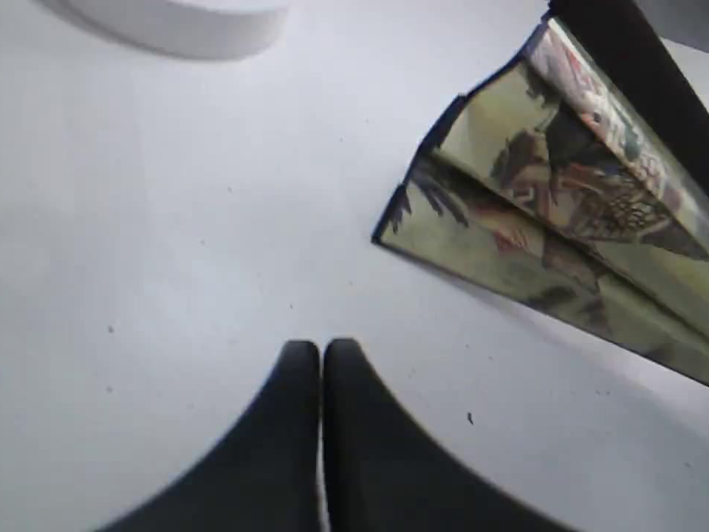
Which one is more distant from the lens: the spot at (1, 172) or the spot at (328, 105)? the spot at (328, 105)
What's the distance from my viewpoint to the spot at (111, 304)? 25.2 centimetres
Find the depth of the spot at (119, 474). 21.6 centimetres
